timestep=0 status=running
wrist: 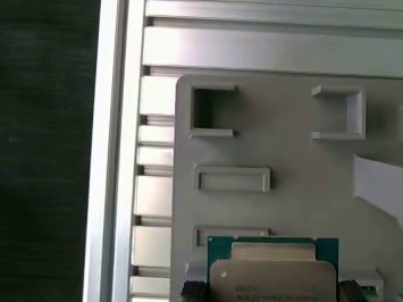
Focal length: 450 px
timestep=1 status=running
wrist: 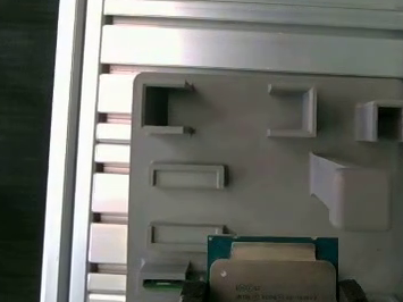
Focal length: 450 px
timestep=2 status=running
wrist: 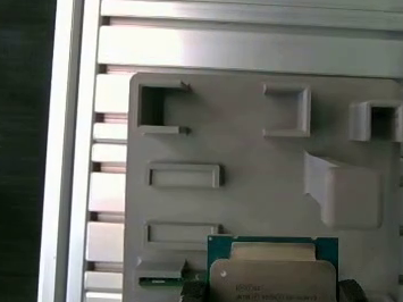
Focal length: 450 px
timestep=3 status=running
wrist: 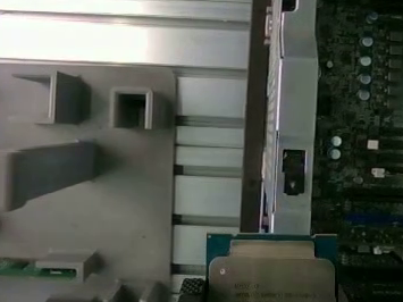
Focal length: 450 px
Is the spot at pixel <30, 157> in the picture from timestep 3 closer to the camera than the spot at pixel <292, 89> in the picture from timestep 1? yes
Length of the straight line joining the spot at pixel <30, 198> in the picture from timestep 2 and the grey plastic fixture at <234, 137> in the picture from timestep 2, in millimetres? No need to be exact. 1028 mm
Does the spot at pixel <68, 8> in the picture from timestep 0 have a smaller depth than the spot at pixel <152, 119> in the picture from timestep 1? no
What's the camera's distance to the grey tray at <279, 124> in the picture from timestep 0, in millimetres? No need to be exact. 348 mm
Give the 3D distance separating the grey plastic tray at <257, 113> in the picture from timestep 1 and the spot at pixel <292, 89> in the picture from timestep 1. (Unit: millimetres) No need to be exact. 46 mm
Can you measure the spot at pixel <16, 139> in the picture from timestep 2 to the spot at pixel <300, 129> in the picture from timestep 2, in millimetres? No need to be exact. 1090 mm
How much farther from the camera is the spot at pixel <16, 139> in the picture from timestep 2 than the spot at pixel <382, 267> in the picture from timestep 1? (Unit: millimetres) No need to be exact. 912 mm
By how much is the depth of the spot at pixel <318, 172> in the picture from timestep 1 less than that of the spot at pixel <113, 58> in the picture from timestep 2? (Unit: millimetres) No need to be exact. 49 mm
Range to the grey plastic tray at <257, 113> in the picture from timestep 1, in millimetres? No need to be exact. 351 mm
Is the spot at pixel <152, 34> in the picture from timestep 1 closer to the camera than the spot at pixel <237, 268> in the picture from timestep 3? no
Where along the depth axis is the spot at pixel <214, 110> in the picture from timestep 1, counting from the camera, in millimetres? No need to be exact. 355 mm
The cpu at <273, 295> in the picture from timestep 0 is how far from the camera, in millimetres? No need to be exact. 147 mm
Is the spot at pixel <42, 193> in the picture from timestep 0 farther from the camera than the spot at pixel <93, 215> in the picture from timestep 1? yes
